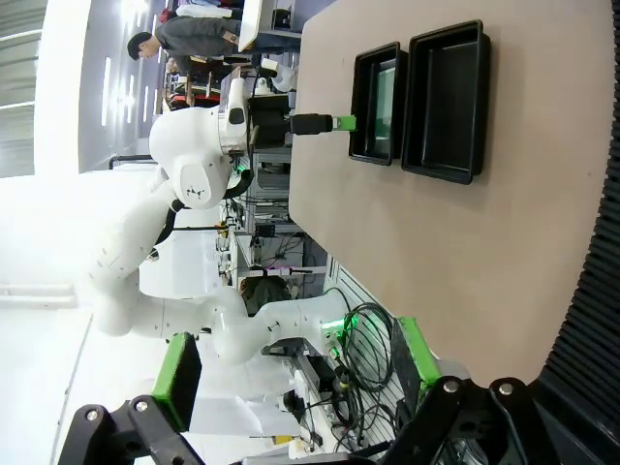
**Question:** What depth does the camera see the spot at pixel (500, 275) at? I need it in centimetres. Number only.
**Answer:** 34.3

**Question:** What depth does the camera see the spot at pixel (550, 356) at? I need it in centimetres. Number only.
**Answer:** 25.3

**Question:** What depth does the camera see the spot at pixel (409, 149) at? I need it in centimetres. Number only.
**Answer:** 45.4

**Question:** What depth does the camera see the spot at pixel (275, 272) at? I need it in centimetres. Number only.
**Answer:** 282.2

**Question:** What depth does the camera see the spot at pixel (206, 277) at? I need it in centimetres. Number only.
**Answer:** 288.2

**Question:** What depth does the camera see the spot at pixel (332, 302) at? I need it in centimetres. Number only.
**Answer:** 102.8

